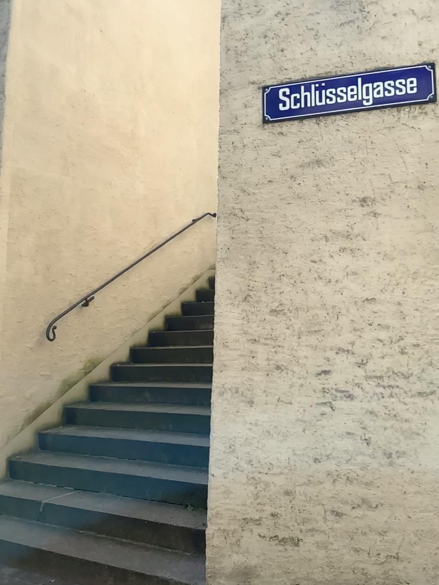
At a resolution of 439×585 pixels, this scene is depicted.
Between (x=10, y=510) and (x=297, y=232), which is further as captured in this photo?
(x=10, y=510)

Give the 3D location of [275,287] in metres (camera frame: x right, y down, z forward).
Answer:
(0.30, -0.02, 3.18)

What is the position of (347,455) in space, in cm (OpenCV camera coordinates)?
(64, 82, 298)

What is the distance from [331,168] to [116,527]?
263 cm

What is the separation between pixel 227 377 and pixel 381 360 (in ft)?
2.60

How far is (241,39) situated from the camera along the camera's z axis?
11.3ft

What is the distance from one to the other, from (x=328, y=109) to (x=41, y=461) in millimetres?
3441

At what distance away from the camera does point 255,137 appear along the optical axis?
10.9ft

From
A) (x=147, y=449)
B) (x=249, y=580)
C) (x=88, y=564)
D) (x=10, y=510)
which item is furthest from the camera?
(x=147, y=449)

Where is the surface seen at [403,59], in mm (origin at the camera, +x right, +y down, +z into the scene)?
(962, -1217, 3171)

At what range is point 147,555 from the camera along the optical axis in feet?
11.3

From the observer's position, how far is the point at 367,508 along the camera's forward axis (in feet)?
9.57

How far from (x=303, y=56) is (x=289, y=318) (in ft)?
4.74

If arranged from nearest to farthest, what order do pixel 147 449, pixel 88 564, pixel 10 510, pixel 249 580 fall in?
pixel 249 580 < pixel 88 564 < pixel 10 510 < pixel 147 449

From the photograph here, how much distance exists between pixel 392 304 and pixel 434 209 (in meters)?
0.52

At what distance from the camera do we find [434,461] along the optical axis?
2.86 metres

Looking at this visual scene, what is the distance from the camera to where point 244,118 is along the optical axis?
11.0 ft

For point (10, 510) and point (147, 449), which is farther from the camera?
point (147, 449)

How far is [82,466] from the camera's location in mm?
4602

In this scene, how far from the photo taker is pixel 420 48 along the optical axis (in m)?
3.16

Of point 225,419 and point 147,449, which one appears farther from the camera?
point 147,449

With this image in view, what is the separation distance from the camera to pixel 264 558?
9.88ft

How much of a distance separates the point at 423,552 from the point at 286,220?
1.78 m
